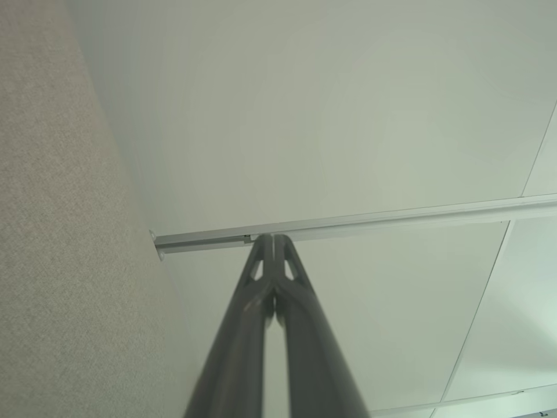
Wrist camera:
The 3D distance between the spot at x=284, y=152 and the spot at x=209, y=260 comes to 0.365 m.
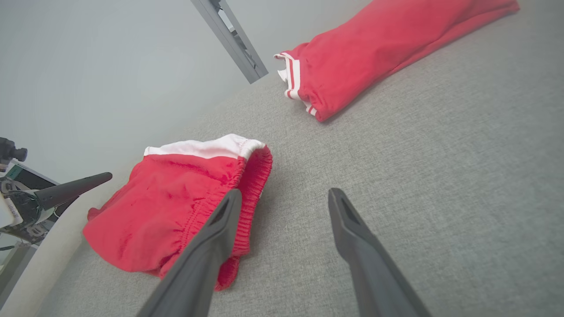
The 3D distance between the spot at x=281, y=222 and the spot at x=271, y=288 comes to 0.045 m.
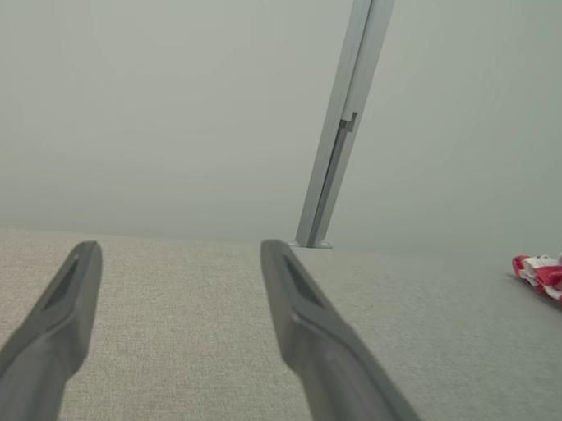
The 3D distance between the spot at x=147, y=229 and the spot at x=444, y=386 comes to 0.567 m.
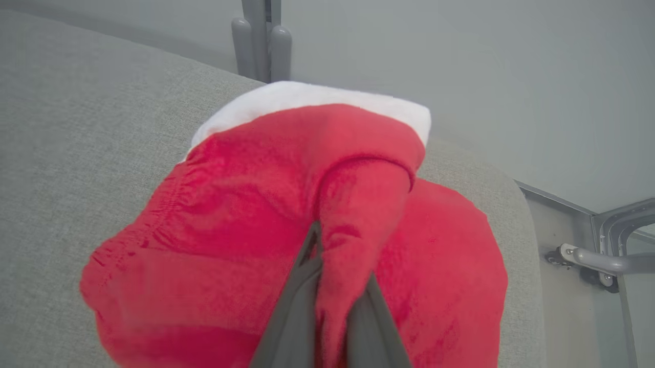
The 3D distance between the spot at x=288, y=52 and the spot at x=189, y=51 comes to 0.222 m.
